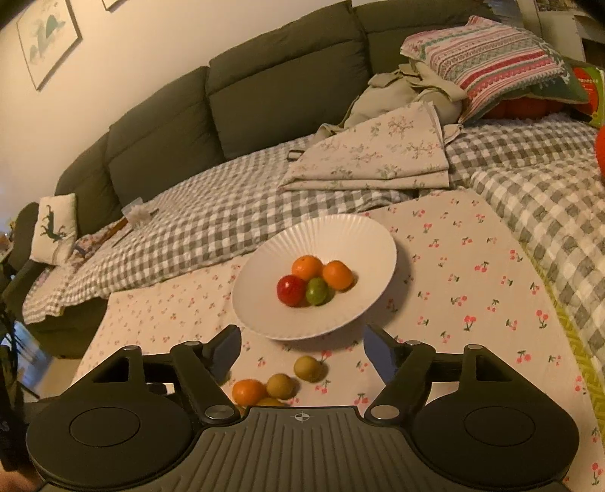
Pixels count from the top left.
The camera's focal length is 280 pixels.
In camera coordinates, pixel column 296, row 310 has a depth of 14 inches.
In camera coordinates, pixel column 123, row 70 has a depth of 37 inches.
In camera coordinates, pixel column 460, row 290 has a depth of 11 inches.
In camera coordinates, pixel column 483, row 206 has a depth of 12 inches.
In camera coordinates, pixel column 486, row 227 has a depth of 12 inches.
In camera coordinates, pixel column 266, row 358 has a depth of 12 inches.
